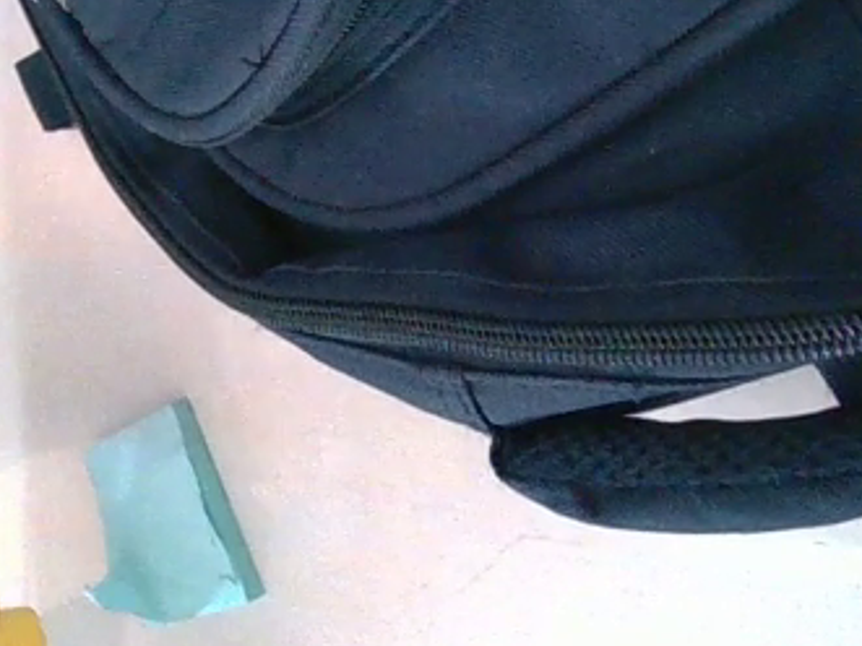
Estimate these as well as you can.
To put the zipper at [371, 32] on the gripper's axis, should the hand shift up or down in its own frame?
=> up
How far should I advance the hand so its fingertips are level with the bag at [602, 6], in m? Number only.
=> 0.070
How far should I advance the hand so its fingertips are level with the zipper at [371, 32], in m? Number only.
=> 0.091
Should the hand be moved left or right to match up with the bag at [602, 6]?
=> right
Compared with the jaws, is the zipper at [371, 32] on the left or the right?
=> left
